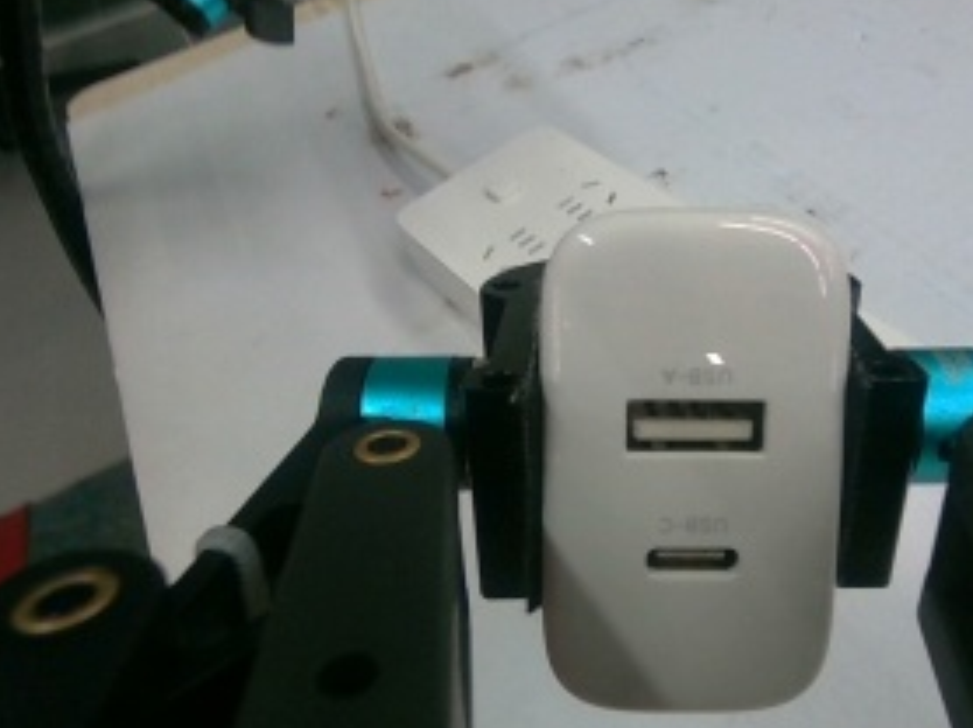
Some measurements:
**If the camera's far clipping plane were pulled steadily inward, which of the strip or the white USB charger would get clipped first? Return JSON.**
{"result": "the strip"}

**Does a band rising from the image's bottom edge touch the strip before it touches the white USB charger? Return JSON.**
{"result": "no"}

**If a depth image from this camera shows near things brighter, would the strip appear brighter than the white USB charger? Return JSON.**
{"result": "no"}

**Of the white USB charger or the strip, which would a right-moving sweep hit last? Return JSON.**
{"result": "the white USB charger"}

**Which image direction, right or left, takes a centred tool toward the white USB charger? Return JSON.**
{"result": "right"}

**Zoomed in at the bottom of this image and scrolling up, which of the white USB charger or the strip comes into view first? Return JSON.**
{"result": "the white USB charger"}

